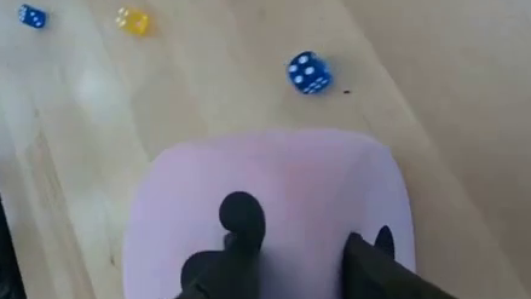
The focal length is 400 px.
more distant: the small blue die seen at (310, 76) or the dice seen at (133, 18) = the dice
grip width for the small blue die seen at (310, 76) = 1.5 centimeters
